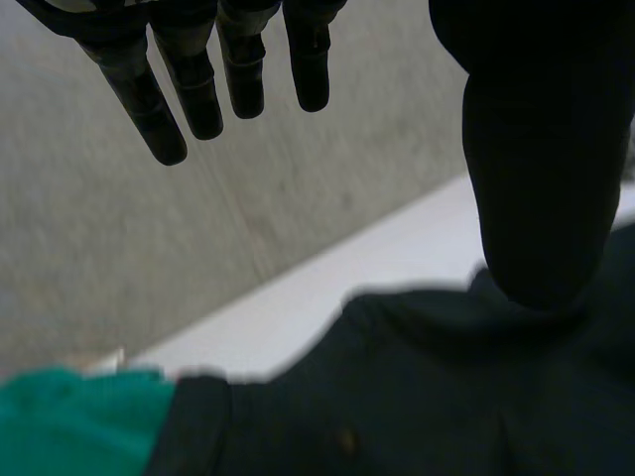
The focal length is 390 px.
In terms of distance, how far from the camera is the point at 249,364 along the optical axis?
0.45 meters

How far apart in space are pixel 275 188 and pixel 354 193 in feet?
0.55

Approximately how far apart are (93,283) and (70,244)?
0.07 meters

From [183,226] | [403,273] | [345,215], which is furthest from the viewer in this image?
[345,215]

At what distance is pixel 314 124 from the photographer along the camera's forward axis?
0.72m

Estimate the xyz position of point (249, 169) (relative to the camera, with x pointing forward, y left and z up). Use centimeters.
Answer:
(67.5, 12.0, 12.5)

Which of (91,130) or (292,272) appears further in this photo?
(292,272)

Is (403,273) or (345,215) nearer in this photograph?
(403,273)

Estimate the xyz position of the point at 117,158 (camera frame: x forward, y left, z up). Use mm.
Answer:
(583, 303, 125)

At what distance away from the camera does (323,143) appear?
735 millimetres

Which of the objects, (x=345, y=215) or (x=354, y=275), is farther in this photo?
(x=345, y=215)

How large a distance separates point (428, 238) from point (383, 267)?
0.10 meters

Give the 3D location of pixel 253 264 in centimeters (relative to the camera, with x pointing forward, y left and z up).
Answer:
(69.3, 11.6, -4.1)

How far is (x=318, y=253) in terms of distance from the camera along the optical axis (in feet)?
2.46

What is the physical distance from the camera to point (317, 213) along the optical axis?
29.18 inches

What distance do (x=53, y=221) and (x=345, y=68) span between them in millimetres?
560

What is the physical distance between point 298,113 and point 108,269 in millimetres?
412

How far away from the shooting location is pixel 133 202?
1.961 feet

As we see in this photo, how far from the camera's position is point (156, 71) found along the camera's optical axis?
597 millimetres

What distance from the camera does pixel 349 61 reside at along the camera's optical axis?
0.75 m

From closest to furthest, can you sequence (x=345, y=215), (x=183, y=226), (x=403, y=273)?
1. (x=403, y=273)
2. (x=183, y=226)
3. (x=345, y=215)

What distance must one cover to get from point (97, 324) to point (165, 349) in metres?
0.11

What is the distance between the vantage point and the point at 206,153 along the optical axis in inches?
25.25
